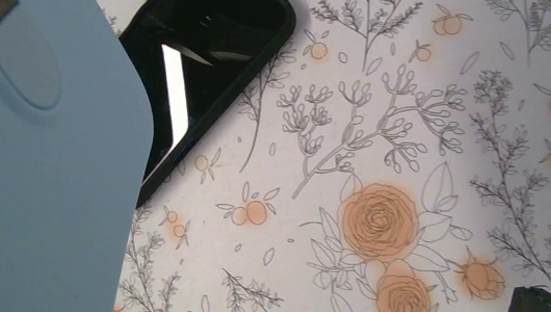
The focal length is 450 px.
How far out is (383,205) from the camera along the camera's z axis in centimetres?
22.4

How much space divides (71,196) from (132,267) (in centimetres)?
19.8

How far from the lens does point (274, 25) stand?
0.237 metres

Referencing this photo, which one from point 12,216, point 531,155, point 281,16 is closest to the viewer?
point 12,216

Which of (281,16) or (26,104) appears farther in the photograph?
(281,16)

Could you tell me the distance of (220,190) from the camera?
249 mm

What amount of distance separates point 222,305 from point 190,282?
0.073ft

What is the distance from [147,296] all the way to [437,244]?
0.530 ft

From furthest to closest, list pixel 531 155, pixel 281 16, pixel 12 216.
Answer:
pixel 281 16 > pixel 531 155 > pixel 12 216

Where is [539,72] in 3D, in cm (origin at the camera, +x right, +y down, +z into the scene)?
(12.9, -4.1, 20.8)

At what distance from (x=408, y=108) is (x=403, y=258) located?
0.076 m

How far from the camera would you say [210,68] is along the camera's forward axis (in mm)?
245

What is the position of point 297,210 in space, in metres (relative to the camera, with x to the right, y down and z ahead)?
(0.012, 0.029, 0.236)

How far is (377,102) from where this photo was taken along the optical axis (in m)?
0.229

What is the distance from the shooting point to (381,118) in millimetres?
228

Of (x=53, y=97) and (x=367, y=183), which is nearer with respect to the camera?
(x=53, y=97)

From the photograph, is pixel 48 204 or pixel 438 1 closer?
pixel 48 204

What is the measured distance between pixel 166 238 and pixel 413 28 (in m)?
0.176

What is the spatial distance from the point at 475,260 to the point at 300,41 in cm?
14.5

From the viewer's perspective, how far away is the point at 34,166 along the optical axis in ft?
0.227

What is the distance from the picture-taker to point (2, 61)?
0.067m

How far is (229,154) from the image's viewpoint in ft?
0.820

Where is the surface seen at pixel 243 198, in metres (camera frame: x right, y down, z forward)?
(-0.017, 0.023, 0.245)
